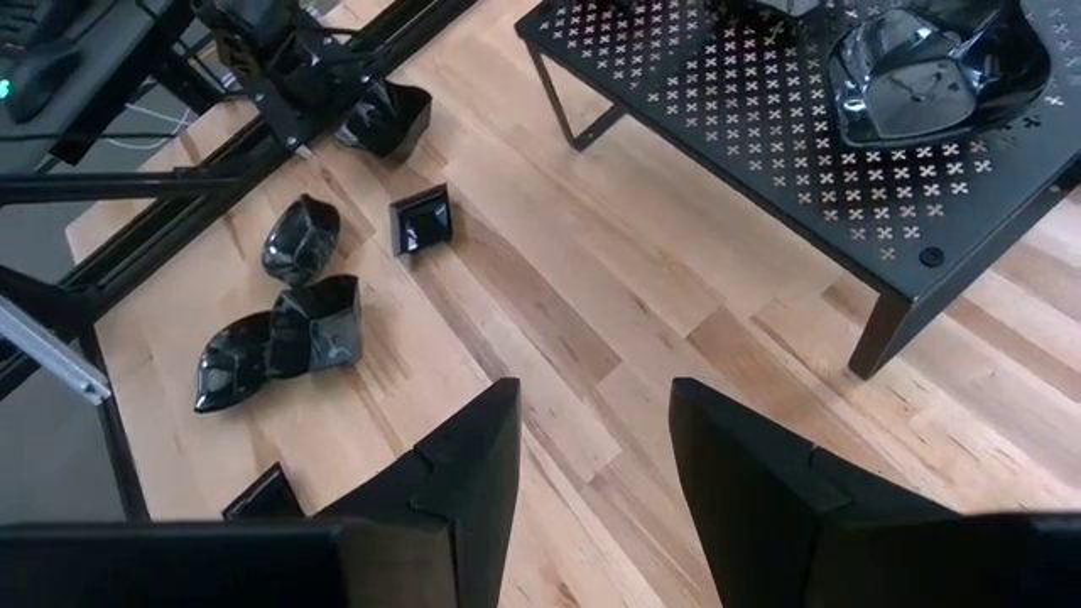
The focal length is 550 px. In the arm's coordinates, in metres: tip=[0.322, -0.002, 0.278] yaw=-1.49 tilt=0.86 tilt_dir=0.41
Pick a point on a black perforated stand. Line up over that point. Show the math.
Black perforated stand: pixel (914, 213)
Spot straight below the gripper: (727, 512)
Error right in the image ≈ 0.113 m
Error up in the image ≈ 0.121 m
Image right, in the arm's axes = (cos(yaw), sin(yaw)) = (cos(-1.49), sin(-1.49)) = (0.081, -0.997)
Image up, in the arm's axes = (-sin(yaw), cos(yaw)) = (0.997, 0.081)
Move = error right × image right + error up × image up = 0.113 × (0.081, -0.997) + 0.121 × (0.997, 0.081) = (0.130, -0.103) m
Target = tip + move = (0.322, -0.002) + (0.130, -0.103) = (0.452, -0.105) m
Distance to move = √(0.130² + (-0.103)²) = 0.166 m
Lined up before moving (within 0.02 m)? 0.166 ≥ 0.02, so no
